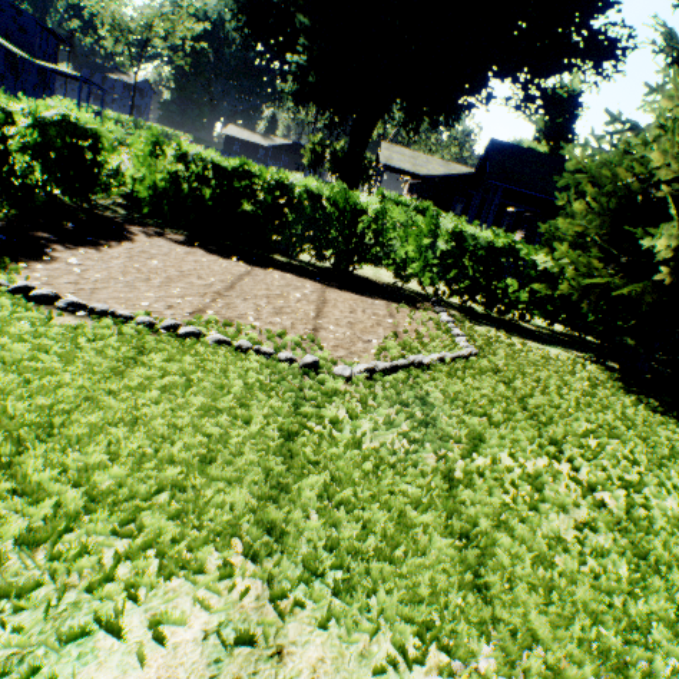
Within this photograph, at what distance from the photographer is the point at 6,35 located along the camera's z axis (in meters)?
42.5

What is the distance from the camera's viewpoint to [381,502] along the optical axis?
3172 millimetres

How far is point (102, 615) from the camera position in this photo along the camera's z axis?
199 centimetres

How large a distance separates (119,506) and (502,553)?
7.54 ft

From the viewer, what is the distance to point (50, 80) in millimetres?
50635

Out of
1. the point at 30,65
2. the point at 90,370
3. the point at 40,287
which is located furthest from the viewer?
the point at 30,65

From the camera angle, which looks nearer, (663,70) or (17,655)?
(17,655)

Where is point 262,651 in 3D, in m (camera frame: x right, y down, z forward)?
(-0.33, 1.34, 2.07)

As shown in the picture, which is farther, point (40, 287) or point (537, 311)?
point (537, 311)

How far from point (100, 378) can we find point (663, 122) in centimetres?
837

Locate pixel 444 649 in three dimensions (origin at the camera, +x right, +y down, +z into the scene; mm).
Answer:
(513, 1485, 2269)

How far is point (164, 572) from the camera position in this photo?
7.31 ft

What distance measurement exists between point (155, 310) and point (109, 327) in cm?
88

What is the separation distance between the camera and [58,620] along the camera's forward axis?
1.97 m

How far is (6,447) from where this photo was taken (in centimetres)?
271

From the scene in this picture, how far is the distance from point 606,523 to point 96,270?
6358 mm

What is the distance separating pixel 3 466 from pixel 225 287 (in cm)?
471

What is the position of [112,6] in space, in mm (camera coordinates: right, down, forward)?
(-33060, -48813, 65784)

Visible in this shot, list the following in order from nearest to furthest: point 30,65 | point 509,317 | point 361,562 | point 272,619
point 272,619 < point 361,562 < point 509,317 < point 30,65

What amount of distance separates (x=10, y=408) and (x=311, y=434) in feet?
6.58

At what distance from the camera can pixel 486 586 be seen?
8.83ft

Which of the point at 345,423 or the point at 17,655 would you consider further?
the point at 345,423

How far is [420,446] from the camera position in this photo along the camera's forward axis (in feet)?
13.1
